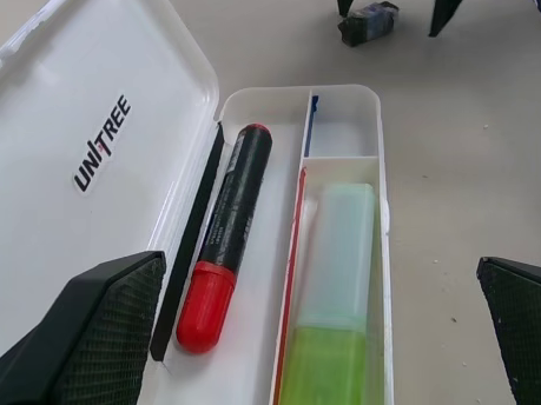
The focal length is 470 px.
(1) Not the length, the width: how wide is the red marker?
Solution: 0.7 inches
